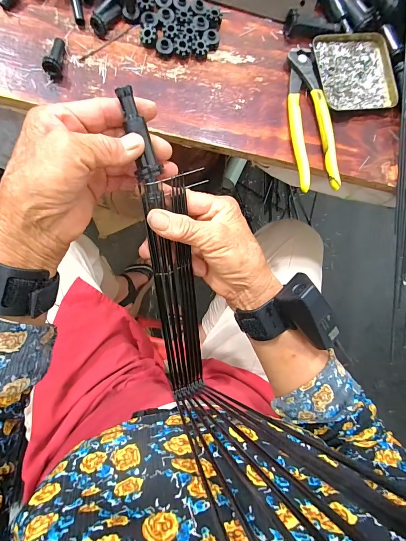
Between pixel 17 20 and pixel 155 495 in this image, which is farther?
pixel 17 20

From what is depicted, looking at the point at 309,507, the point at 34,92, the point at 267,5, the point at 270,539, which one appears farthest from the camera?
the point at 267,5

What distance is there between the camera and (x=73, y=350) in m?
0.41

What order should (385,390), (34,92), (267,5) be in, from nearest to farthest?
(34,92), (267,5), (385,390)

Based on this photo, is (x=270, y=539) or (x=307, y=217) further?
(x=307, y=217)

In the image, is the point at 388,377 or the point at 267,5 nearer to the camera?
the point at 267,5

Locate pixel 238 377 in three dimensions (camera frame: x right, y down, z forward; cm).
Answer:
(5.0, 15.1, 40.5)

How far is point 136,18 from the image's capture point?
340 mm

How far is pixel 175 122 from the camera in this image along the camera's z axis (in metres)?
0.34

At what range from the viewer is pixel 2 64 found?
0.32 meters

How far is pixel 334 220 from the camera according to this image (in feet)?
3.66

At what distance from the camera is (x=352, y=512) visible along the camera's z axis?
174mm

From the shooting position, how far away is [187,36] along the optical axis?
338 mm

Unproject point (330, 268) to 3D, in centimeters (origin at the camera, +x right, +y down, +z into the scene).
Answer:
(48.1, -0.6, 111.8)

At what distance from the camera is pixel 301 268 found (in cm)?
49.2

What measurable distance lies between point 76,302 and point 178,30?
14.50 inches

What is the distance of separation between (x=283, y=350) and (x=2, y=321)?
0.776 ft

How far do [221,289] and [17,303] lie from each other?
0.549 ft

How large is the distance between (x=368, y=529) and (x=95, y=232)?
2.180 feet

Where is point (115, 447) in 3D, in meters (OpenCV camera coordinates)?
(-0.067, 0.135, 0.220)

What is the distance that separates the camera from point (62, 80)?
32.5 cm

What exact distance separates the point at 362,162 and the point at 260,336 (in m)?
0.24

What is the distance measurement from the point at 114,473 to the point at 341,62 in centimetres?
48.5
